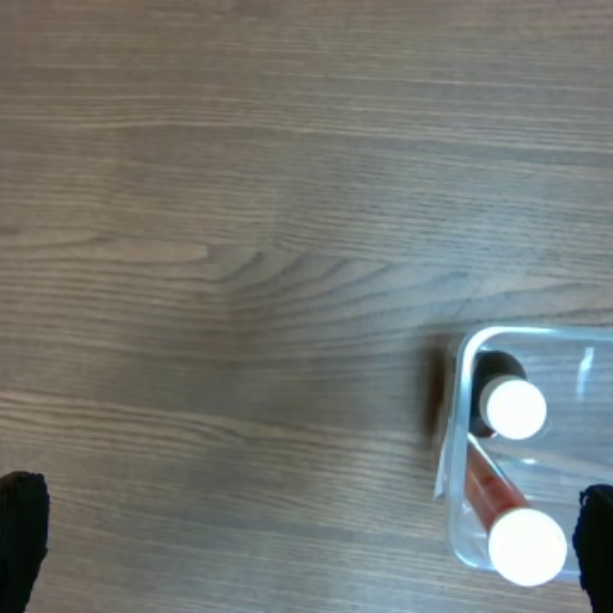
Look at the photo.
Q1. To grasp the white cap located at (x=509, y=401), what opening width is needed, in cm? A rough figure will do.
A1. It measures about 3 centimetres.

Q2. How far does the white cap located at (x=509, y=401) lie from the point of view of this shot, in cm? A rough figure will do.
A2. Its depth is about 28 centimetres.

